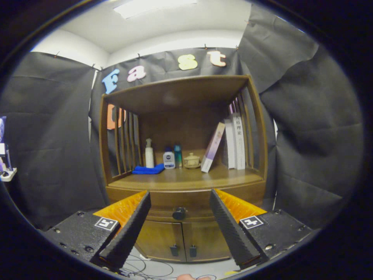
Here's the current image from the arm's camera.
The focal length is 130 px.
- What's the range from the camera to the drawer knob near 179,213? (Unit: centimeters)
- Roughly 29.0cm.
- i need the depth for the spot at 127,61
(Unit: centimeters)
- Roughly 119.5cm.
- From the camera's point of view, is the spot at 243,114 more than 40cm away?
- Yes.
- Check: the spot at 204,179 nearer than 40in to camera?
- Yes.
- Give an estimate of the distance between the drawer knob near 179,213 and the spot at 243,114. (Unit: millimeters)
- roughly 476mm
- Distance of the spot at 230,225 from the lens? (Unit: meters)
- 0.071m, roughly.
